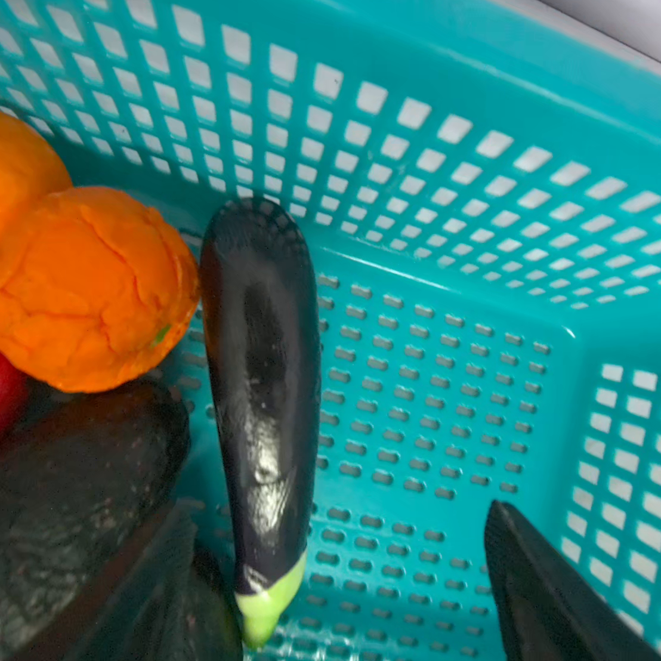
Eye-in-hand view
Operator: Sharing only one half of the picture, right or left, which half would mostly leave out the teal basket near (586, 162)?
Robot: left
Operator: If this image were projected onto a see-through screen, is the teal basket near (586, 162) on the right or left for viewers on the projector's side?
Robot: right
